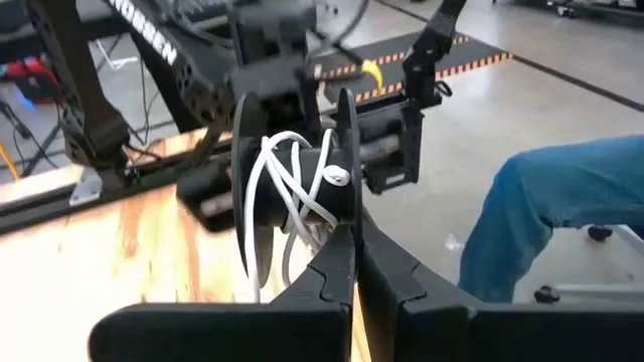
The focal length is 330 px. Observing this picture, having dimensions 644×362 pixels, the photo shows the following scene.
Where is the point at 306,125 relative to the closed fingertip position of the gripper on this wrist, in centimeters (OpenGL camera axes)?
(-2.5, 6.6, -15.0)

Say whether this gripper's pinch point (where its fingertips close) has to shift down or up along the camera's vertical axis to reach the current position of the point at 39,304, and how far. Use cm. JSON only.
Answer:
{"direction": "down", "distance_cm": 14.3}

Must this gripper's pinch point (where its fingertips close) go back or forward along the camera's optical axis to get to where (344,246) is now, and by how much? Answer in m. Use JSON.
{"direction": "back", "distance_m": 0.026}

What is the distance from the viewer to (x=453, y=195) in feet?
4.785

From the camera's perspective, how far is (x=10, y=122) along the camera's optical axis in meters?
2.549

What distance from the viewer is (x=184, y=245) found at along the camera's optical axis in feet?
1.575

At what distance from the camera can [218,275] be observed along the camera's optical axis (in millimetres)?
432

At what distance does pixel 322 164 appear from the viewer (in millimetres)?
130

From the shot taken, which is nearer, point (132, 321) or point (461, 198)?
point (132, 321)

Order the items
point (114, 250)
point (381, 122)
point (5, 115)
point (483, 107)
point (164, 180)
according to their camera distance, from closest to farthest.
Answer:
point (381, 122) < point (114, 250) < point (164, 180) < point (483, 107) < point (5, 115)

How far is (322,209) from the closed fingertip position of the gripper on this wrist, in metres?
0.021

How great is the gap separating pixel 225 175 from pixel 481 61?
2659 mm

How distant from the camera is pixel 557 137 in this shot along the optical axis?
64.71 inches

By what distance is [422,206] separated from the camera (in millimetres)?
1434

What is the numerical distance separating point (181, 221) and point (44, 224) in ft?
0.859

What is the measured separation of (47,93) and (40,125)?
42.9 centimetres

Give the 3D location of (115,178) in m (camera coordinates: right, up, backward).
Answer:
(-0.365, 0.010, -0.564)

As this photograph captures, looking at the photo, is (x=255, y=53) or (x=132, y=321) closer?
(x=132, y=321)

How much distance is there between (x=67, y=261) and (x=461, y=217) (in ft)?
4.251

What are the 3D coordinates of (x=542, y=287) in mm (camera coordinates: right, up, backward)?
(714, -337, -1055)

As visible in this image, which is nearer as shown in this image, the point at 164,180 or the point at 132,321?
the point at 132,321

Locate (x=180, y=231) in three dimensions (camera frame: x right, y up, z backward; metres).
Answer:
(-0.224, -0.074, -0.505)

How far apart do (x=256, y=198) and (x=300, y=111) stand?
0.454ft

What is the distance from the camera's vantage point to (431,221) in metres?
1.364

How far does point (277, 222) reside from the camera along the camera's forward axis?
133 mm

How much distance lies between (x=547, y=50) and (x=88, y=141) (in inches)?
114.13

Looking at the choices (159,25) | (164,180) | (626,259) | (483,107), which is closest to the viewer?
(159,25)
